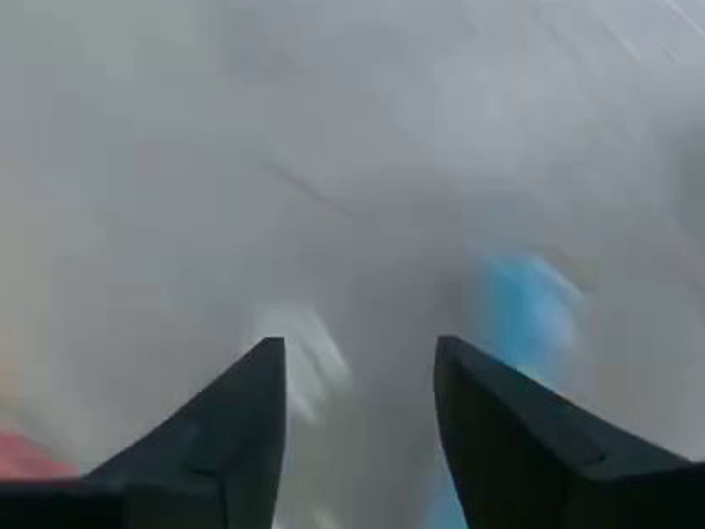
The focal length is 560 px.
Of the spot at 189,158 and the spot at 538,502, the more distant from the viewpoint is the spot at 189,158.
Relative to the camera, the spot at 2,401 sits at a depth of 21.8 centimetres.
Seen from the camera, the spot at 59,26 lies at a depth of 27.1 centimetres.
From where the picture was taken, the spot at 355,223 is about 23.4 centimetres away.
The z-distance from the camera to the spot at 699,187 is 23.2 centimetres.
